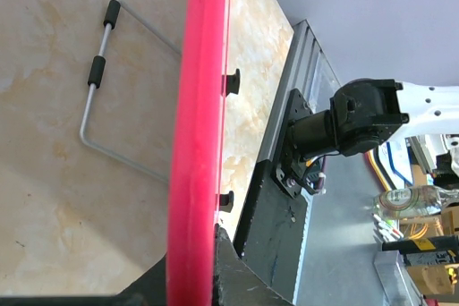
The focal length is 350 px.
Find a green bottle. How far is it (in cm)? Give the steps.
Location: (420, 200)
Opposite edges: (418, 186), (421, 216)
Size in the image = √((421 − 418)² + (216 − 186)²) = 30 px
Real size ≈ 6.6 cm
Depth = focal length × real size / size in the image = 350 × 6.6 / 30 = 77.0 cm
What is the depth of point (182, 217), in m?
0.055
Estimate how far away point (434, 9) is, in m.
0.642
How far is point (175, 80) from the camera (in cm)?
37.4
